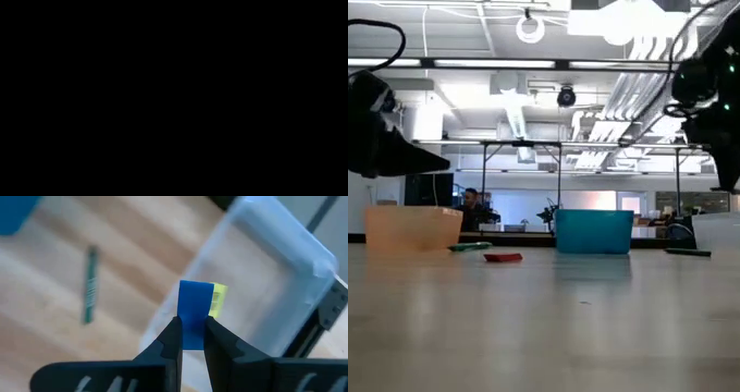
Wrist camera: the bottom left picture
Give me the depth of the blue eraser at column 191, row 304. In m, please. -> 0.100 m
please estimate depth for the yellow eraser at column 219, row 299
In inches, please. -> 8.9 in
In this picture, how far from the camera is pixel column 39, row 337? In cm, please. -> 19.5 cm
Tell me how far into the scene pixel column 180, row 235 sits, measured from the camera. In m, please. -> 0.210 m
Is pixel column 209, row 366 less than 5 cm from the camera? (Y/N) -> N
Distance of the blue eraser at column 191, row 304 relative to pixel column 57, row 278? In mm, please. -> 170 mm
